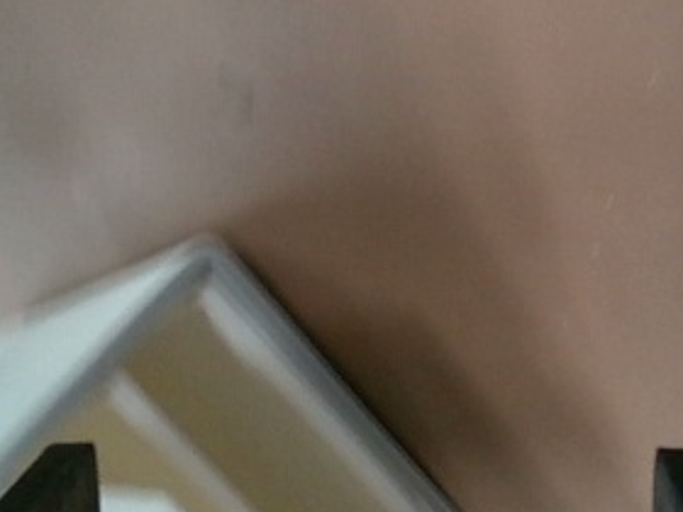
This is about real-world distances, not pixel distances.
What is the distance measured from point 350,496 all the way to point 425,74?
0.292 meters

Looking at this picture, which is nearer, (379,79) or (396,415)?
(379,79)

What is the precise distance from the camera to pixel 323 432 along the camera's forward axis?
1.755ft

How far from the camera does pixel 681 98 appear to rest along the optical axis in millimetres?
286

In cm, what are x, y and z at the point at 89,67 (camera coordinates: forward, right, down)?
(48.5, -12.7, -9.7)

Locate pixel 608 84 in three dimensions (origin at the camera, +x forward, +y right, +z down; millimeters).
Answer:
(300, 88, -56)

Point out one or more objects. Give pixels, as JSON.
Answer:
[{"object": "drawer", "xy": [271, 447]}]

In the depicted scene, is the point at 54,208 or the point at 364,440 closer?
the point at 364,440

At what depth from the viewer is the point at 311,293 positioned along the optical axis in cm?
50.0

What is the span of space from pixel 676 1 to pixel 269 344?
1.008 feet

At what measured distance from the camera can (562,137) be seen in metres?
0.327

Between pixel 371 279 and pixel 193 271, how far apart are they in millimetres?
97

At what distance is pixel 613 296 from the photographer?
36.5cm

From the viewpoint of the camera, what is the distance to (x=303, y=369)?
521mm

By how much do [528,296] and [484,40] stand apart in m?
0.123

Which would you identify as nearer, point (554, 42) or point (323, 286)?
point (554, 42)

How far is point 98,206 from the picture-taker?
1.899 ft

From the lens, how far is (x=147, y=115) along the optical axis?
0.482m
